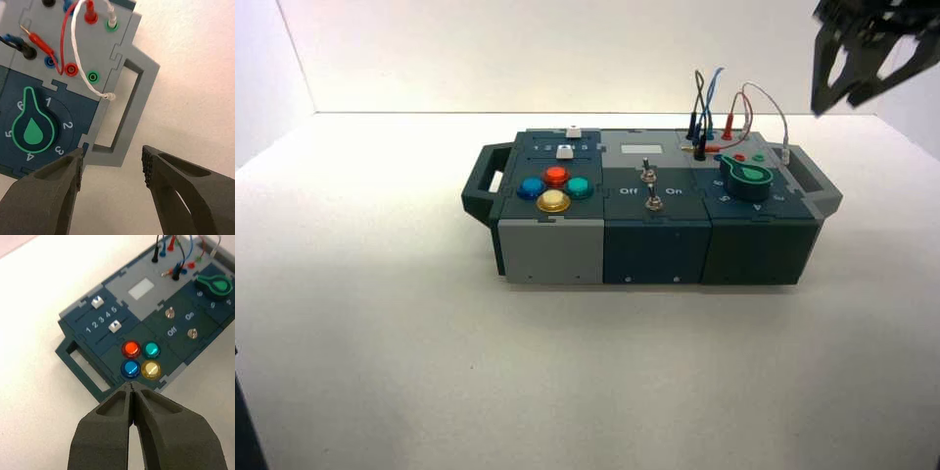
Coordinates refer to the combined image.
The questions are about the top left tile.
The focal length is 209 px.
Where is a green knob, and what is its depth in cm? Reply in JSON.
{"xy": [33, 129], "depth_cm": 19.9}
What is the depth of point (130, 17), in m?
0.212
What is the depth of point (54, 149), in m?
0.222
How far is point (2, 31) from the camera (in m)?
0.211
